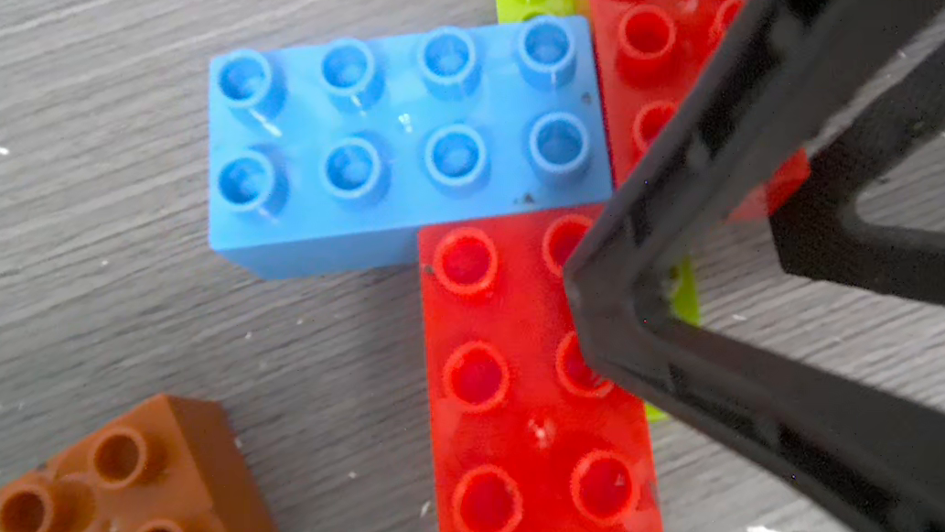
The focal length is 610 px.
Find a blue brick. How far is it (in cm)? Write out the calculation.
Position in the image: (381, 138)
Edge pixels: (390, 37), (416, 260)
Size in the image = sqrt((416 - 390)^2 + (260 - 37)^2) = 225 px
Real size ≈ 3.5 cm
Distance = focal length * real size / size in the image = 610 * 3.5 / 225 = 9.5 cm
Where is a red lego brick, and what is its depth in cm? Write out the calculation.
Position in the image: (551, 531)
Edge pixels: (434, 466), (649, 441)
Size in the image = sqrt((649 - 434)^2 + (466 - 441)^2) = 216 px
Real size ≈ 3.0 cm
Distance = focal length * real size / size in the image = 610 * 3.0 / 216 = 8.5 cm
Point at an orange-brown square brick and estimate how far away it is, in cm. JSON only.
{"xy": [136, 519], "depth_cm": 10.1}
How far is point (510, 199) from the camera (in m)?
0.096
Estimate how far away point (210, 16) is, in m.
0.143
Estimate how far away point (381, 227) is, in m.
0.094
